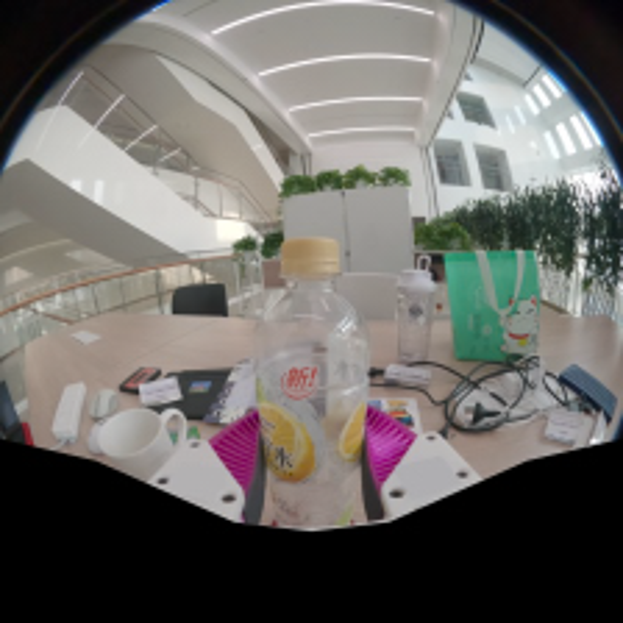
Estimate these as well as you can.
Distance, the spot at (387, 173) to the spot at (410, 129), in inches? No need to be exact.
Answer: ~225 inches.
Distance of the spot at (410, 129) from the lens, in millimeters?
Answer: ~5757 millimeters.
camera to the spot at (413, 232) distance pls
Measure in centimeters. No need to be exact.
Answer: ~263 centimeters.
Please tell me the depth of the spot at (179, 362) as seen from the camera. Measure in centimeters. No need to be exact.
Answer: ~60 centimeters.
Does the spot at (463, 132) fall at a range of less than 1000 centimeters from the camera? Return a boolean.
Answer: True
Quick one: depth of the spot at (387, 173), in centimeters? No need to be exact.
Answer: ~261 centimeters.
